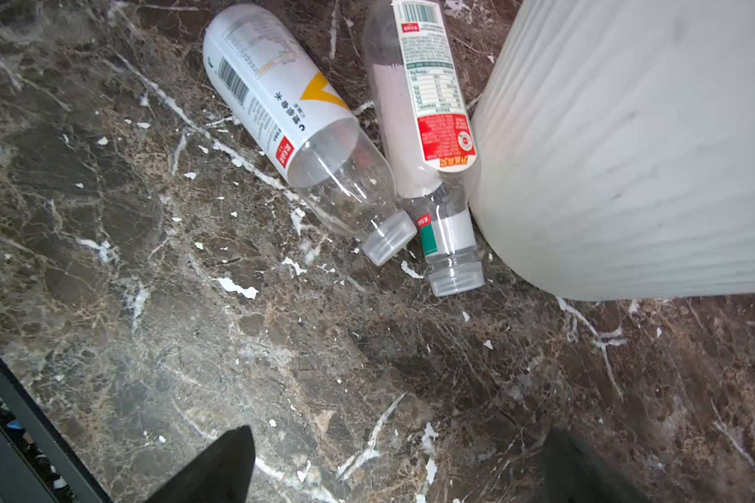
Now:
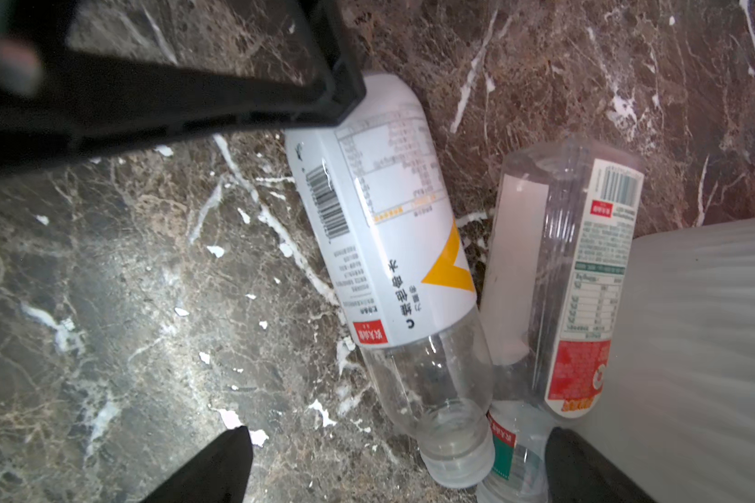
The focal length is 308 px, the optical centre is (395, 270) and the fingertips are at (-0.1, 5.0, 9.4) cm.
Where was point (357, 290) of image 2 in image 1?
[267, 126]
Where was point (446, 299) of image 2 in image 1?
[322, 108]
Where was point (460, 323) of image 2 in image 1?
[339, 123]
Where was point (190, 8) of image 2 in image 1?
[142, 44]
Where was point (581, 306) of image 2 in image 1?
[423, 91]
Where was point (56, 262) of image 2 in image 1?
[92, 208]
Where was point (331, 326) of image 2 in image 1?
[283, 204]
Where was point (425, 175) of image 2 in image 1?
[286, 44]
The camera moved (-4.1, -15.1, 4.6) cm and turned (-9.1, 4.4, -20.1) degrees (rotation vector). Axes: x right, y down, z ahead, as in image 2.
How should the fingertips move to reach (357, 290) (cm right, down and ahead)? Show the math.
Match in image 1: (267, 126)
Lens distortion: small
With the camera's turn undone = (267, 126) rotated by (9.1, -4.4, 20.1) degrees = (299, 9)
Shift in y = 9 - 290 = -281 px
Pixels from centre = 9 - 270 = -261 px
Depth = (focal length * move down - pixels from centre * move ahead) / shift = (308 * (-15.1) - (-261) * 4.6) / (-281) = (-4650.8 - (-1200.6)) / (-281) = -3450.2 / (-281) = 12.3 cm
Right of the camera = (x - centre x) * depth / focal length = (357 - 395) * 12.3 / 308 = -1.5 cm
Down from the camera = (y - centre y) * depth / focal length = (290 - 270) * 12.3 / 308 = 0.8 cm
Offset = (right, down, depth) - fingertips = (-1.5, 0.8, 12.3) - (-0.1, 5.0, 9.4) = (-1.4, -4.2, 2.9) cm
Would closing now pinch that exact spot? no
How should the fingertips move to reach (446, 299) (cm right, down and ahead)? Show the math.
Match in image 1: (322, 108)
Lens distortion: small
With the camera's turn undone = (322, 108) rotated by (9.1, -4.4, 20.1) degrees = (365, 14)
Shift in y = 14 - 299 = -285 px
Pixels from centre = 14 - 270 = -256 px
Depth = (focal length * move down - pixels from centre * move ahead) / shift = (308 * (-15.1) - (-256) * 4.6) / (-285) = (-4650.8 - (-1177.6)) / (-285) = -3473.2 / (-285) = 12.2 cm
Right of the camera = (x - centre x) * depth / focal length = (446 - 395) * 12.2 / 308 = 2.0 cm
Down from the camera = (y - centre y) * depth / focal length = (299 - 270) * 12.2 / 308 = 1.1 cm
Offset = (right, down, depth) - fingertips = (2.0, 1.1, 12.2) - (-0.1, 5.0, 9.4) = (2.1, -3.9, 2.8) cm
Would closing now pinch that exact spot? no
